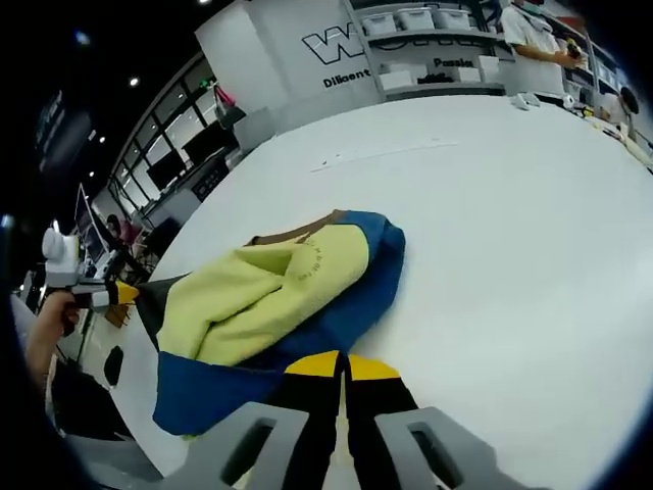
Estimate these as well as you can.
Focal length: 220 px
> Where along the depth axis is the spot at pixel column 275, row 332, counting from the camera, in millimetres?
About 134 mm.
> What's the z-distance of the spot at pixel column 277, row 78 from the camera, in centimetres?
About 166.2 cm.
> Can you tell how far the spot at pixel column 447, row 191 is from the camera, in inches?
About 9.4 in.
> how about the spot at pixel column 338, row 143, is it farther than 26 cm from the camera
Yep.
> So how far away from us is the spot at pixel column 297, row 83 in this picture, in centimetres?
About 186.9 cm.
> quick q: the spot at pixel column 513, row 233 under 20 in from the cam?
Yep.
